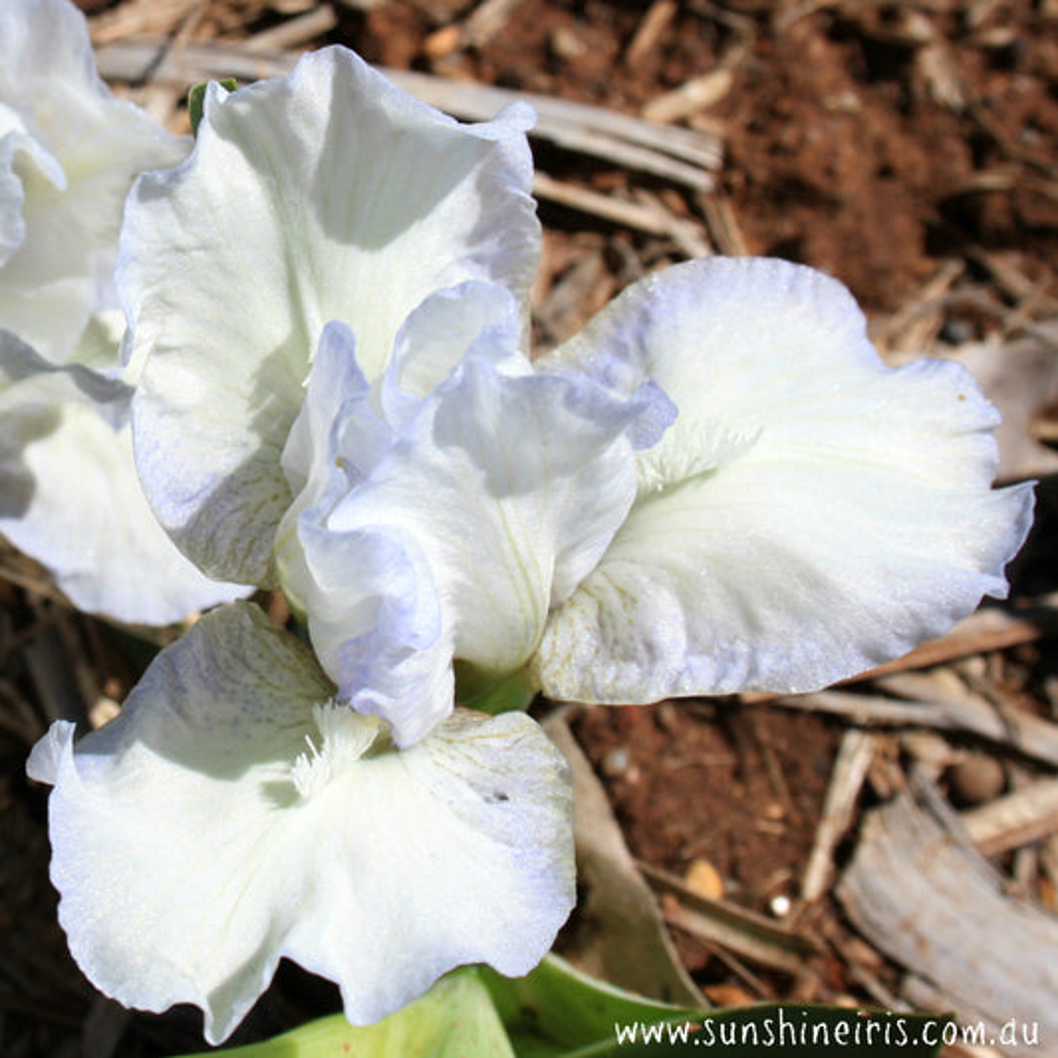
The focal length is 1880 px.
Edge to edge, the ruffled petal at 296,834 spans 0.05 metres.
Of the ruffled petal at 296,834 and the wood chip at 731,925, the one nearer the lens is the ruffled petal.
